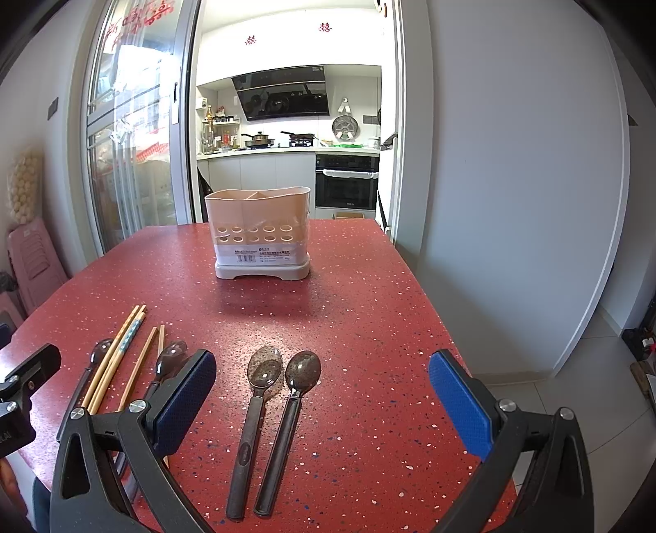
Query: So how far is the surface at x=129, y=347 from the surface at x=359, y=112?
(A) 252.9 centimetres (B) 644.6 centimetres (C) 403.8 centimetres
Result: A
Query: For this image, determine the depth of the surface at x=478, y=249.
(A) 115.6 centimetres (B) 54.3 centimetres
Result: B
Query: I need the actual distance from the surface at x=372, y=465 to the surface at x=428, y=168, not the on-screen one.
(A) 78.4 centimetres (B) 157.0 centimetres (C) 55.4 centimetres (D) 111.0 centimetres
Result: C
